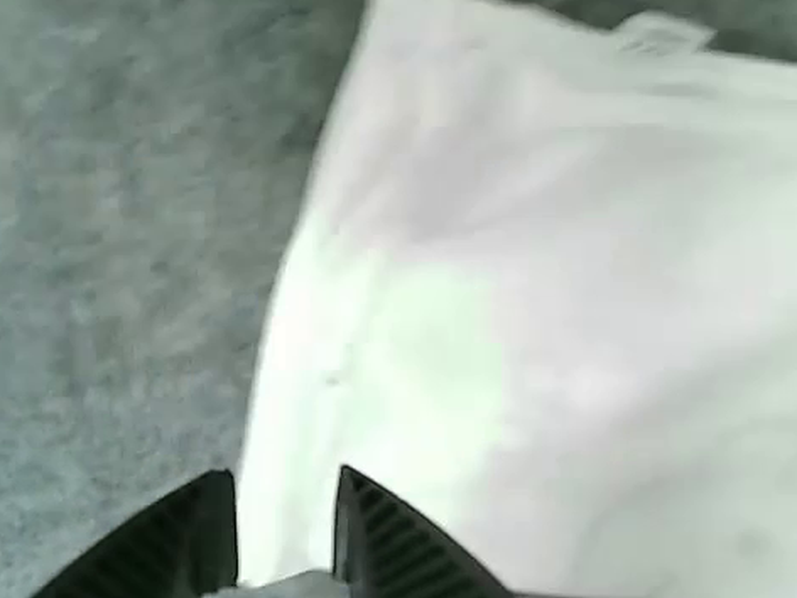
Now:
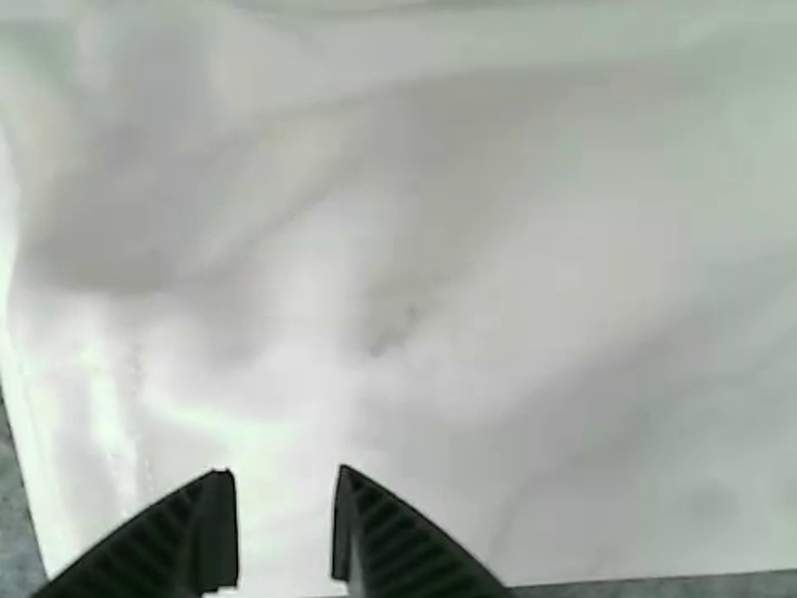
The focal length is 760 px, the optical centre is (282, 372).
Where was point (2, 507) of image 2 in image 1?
[200, 449]
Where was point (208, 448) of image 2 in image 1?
[380, 418]
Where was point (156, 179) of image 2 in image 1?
[418, 186]
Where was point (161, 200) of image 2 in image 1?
[416, 202]
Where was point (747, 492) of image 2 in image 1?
[779, 540]
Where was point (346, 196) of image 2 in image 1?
[539, 222]
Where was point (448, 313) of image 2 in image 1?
[587, 329]
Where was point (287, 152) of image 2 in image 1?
[510, 183]
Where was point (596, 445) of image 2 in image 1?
[673, 470]
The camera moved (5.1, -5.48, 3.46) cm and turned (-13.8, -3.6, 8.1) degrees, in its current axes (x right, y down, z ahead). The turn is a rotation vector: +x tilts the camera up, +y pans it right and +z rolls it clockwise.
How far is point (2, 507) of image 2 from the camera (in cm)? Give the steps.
Match in image 1: (200, 449)
Lens distortion: small
Without the rotation = (200, 449) rotated by (13.8, 3.6, -8.1) degrees = (247, 273)
Disparity in x = 247 - 2 = 245 px
Pixels from centre = 247 - 282 = -35 px
Depth = (focal length × move right - pixels from centre × move ahead) / disparity = (760 × 5.1 - (-35) × 3.46) / 245 = (3876 - (-121.1)) / 245 = 3997.1 / 245 = 16.3 cm
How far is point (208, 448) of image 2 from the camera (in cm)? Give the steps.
Match in image 1: (380, 418)
Lens distortion: small
Without the rotation = (380, 418) rotated by (13.8, 3.6, -8.1) degrees = (424, 215)
Disparity in y = 215 - 448 = -233 px
Pixels from centre = 215 - 372 = -157 px
Depth = (focal length × move down - pixels from centre × move ahead) / disparity = (760 × (-5.48) - (-157) × 3.46) / (-233) = (-4164.8 - (-543.22)) / (-233) = -3621.58 / (-233) = 15.5 cm
